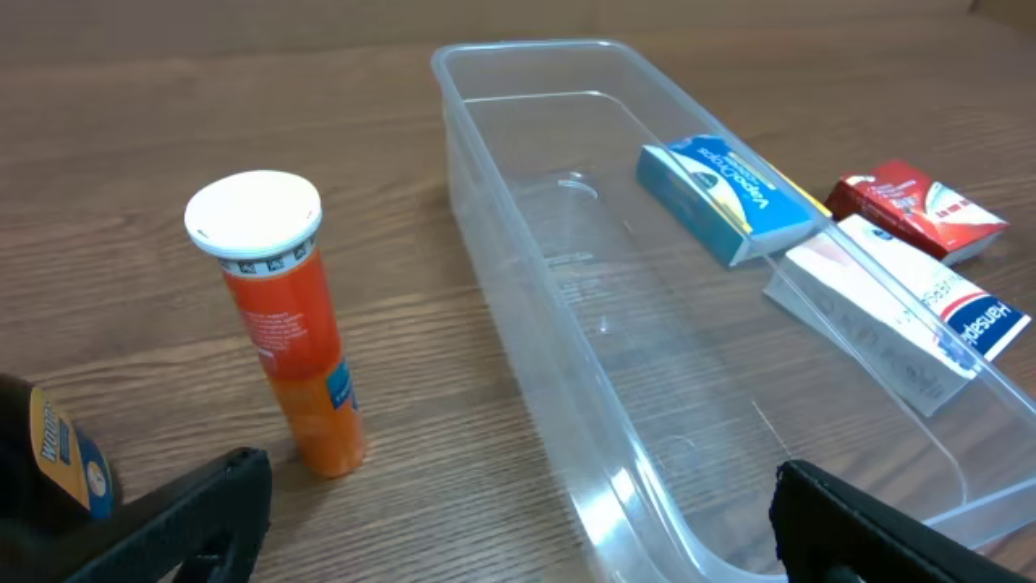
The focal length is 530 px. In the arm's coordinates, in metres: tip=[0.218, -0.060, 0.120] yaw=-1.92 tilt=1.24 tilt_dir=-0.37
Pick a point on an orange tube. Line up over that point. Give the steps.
Orange tube: at (288, 326)
Going straight down, the gripper lands: below the picture
Error right in the picture ≈ -0.066 m
Error up in the picture ≈ 0.059 m
Picture right, in the arm's axes = (cos(yaw), sin(yaw)) = (cos(-1.92), sin(-1.92)) = (-0.342, -0.940)
Picture up, in the arm's axes = (-sin(yaw), cos(yaw)) = (0.940, -0.342)
Move = error right × picture right + error up × picture up = -0.066 × (-0.342, -0.940) + 0.059 × (0.940, -0.342) = (0.078, 0.042) m
Goal = tip + move = (0.218, -0.060) + (0.078, 0.042) = (0.296, -0.018) m
Length of the move = √(0.078² + 0.042²) = 0.089 m
Lined up already (within 0.02 m)? 0.089 ≥ 0.02, so no
